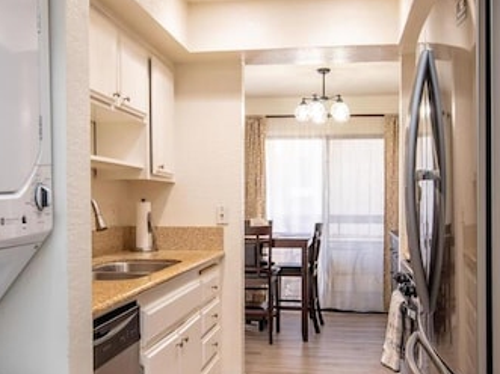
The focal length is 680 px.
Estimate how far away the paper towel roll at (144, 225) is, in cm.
412.5
